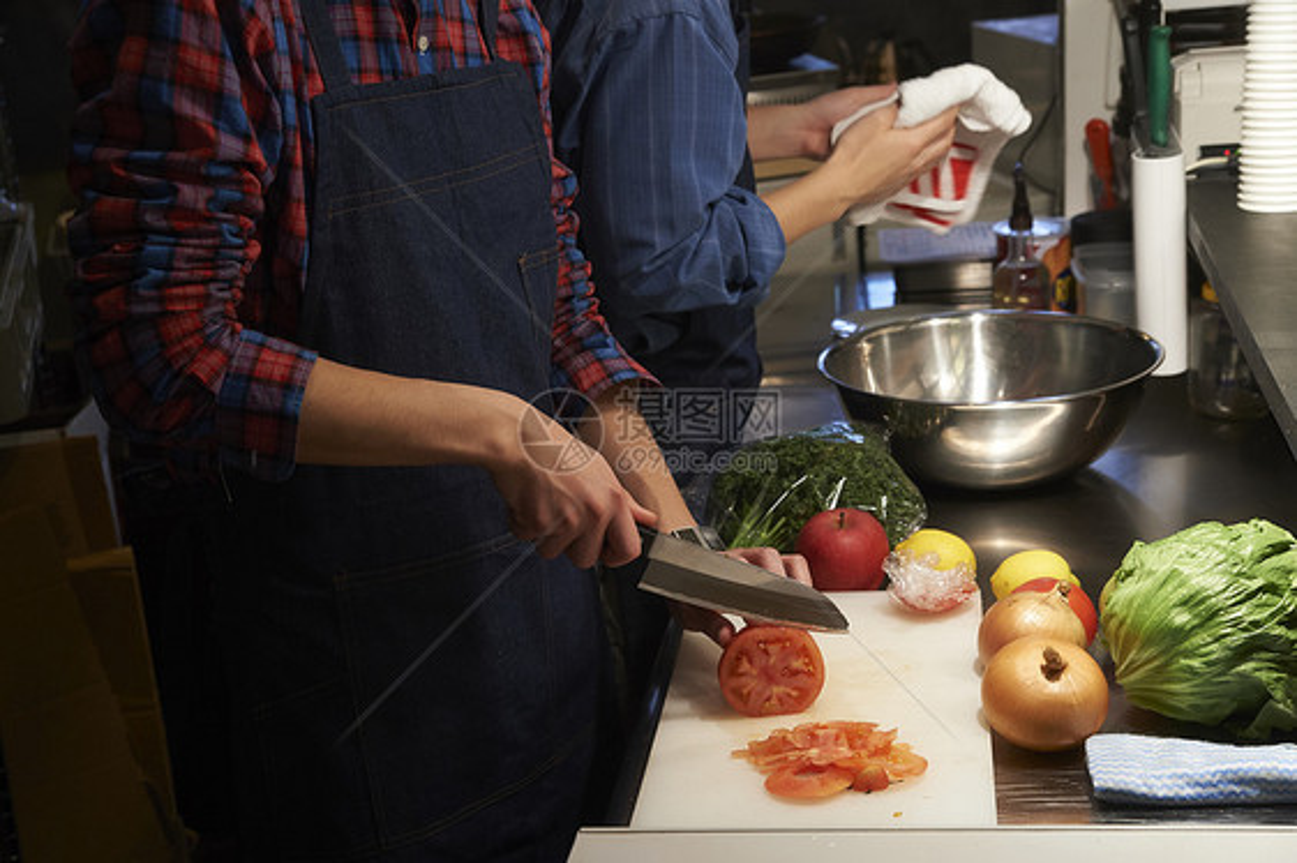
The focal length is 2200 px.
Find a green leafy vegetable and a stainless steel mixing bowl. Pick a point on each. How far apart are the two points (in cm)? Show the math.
Green leafy vegetable: at (811, 485), depth ≈ 182.8 cm
Stainless steel mixing bowl: at (993, 391), depth ≈ 205.6 cm
Gap in the image plane ≈ 20.5 cm
Depth gap = 205.6 − 182.8 = 22.8 cm
Straight-line distance = √(gap in the image plane² + depth gap²) = √(20.5² + 22.8²) = 30.7 cm
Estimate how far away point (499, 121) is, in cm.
161.4
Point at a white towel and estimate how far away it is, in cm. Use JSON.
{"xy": [963, 158], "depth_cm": 203.6}
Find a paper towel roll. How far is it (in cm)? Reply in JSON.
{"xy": [1161, 252], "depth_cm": 207.1}
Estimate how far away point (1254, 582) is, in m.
1.55
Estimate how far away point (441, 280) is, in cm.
158.4
